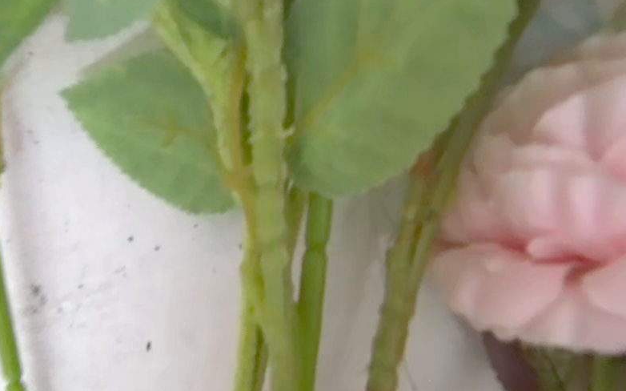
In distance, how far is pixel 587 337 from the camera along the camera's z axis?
0.090m

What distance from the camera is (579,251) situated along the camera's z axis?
0.305ft

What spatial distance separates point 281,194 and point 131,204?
54 mm

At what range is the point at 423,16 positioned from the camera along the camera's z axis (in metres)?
0.082

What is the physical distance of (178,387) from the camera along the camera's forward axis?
0.408 feet

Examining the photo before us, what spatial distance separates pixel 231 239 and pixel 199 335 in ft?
0.077

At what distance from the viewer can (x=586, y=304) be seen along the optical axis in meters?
0.091

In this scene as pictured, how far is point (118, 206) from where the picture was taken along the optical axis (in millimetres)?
131

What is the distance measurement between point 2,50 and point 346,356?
0.323 ft

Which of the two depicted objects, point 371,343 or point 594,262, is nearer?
point 594,262

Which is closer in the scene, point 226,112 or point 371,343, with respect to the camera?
point 226,112

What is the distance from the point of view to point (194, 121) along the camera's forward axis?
0.117 meters

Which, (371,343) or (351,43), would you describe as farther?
(371,343)

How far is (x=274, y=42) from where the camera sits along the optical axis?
0.092 meters

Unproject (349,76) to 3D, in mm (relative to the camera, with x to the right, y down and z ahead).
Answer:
(5, -16, 89)

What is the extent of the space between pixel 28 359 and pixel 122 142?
0.188ft

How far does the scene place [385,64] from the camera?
0.086 meters

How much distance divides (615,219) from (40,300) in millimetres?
123

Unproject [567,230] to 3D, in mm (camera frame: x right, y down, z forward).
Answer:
(40, 6, 93)

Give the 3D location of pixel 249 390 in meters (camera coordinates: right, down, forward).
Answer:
(-0.015, 0.042, 0.117)

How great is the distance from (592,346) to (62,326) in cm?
11.4
